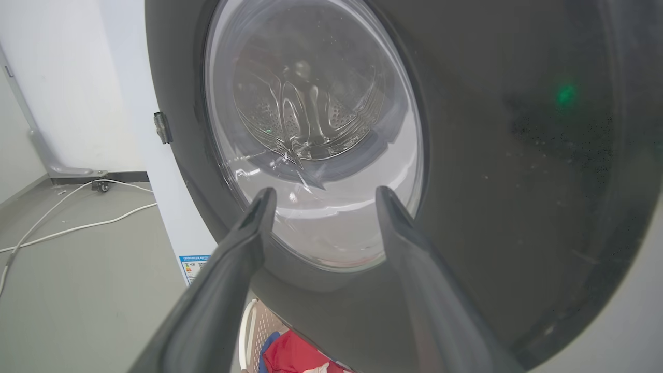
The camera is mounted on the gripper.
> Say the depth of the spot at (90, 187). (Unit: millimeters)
1002
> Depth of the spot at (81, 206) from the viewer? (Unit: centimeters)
91.0
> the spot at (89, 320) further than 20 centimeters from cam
Yes
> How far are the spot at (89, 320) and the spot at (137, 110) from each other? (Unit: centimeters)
53.7
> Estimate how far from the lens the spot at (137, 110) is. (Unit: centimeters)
38.6
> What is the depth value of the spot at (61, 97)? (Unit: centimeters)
84.9
